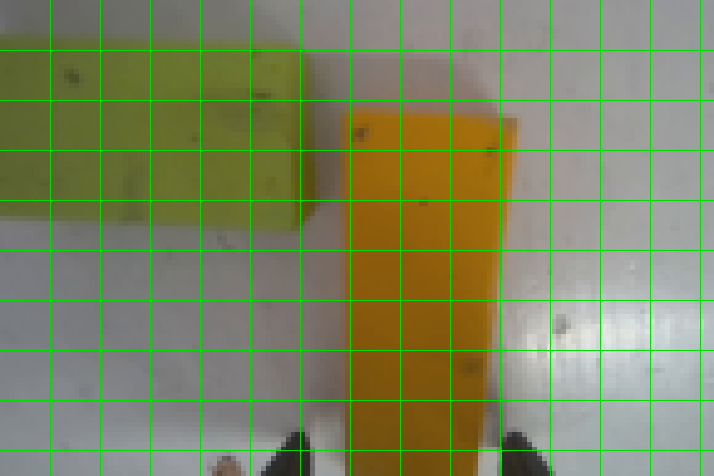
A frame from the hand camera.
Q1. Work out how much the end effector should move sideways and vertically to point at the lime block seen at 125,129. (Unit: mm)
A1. 45 mm to the left, then 72 mm up

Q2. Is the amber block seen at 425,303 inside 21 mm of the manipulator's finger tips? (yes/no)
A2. no

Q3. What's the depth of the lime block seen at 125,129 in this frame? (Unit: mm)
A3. 66 mm

